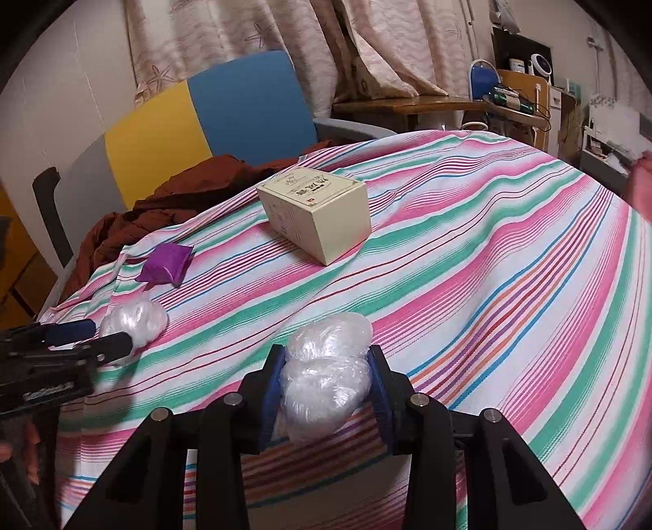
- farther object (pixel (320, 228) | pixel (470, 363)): pixel (320, 228)
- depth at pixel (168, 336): 17 cm
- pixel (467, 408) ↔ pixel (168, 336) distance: 21 cm
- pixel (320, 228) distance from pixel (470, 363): 13 cm
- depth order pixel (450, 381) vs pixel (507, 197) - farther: pixel (507, 197)
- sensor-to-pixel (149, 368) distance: 15 cm
